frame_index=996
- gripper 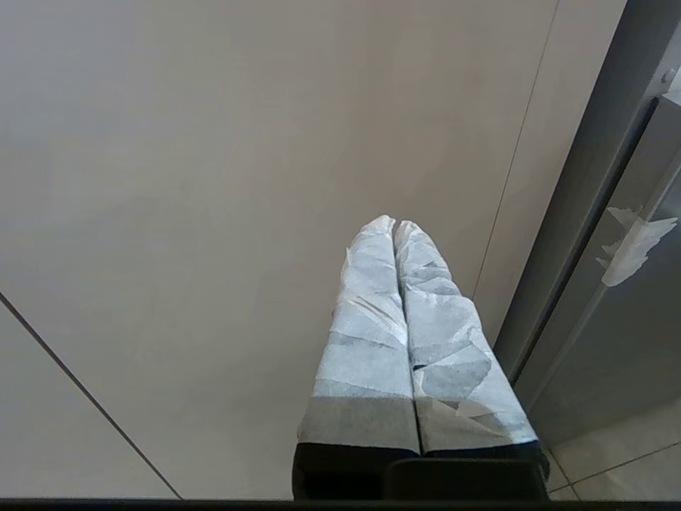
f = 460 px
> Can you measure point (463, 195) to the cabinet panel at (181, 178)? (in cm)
25.6 centimeters
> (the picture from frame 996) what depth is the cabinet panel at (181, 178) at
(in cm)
32.4 centimeters
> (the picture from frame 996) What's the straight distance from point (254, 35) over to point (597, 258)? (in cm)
41.6 centimeters
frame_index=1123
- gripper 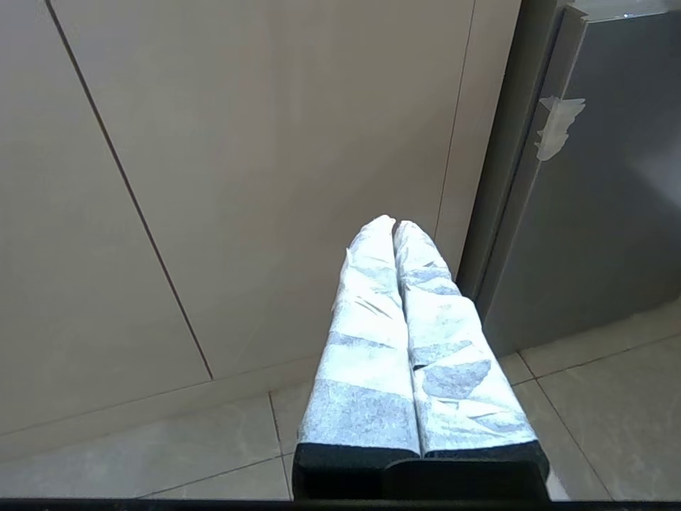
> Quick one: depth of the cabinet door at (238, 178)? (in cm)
59.8 centimeters
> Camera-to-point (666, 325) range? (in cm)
119.4 centimeters
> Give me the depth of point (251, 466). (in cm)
92.9 centimeters
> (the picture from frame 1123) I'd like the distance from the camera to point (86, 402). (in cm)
82.1 centimeters
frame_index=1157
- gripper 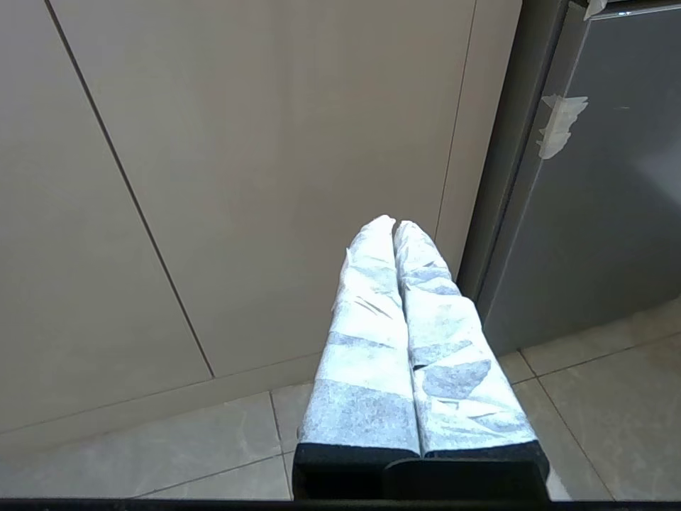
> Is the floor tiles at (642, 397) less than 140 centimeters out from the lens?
Yep
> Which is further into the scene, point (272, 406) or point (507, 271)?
Point (272, 406)
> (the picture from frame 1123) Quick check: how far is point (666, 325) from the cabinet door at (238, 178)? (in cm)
118.6 centimeters
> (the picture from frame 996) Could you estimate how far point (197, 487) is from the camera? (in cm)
70.7 centimeters
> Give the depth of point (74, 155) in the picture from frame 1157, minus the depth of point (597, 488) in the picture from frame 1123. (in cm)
-40.0 centimeters
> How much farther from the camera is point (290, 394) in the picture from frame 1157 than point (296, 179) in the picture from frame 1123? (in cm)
39.9 centimeters
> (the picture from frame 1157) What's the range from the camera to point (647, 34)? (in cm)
53.0 centimeters
